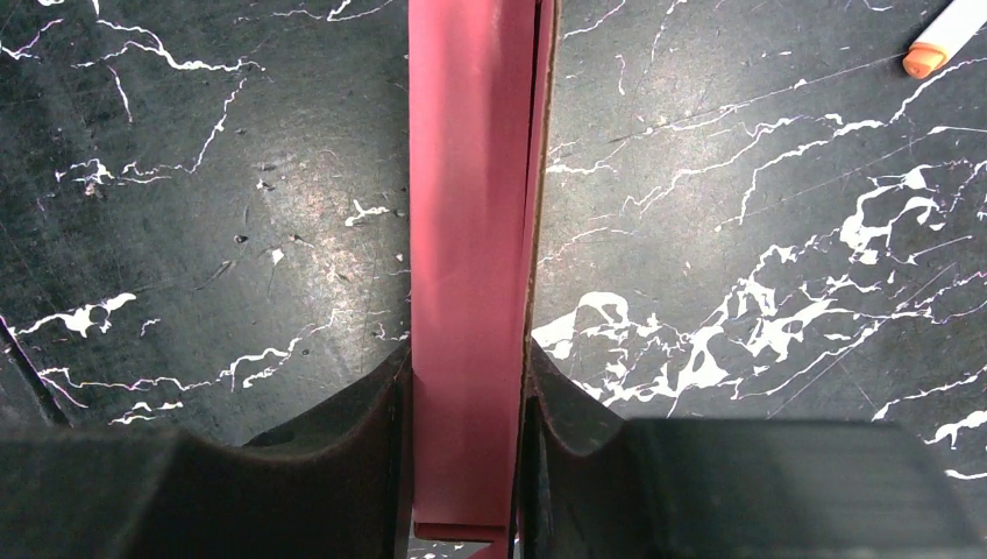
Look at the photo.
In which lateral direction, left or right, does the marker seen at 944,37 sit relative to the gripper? right
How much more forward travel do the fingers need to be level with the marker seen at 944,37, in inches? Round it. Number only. 4
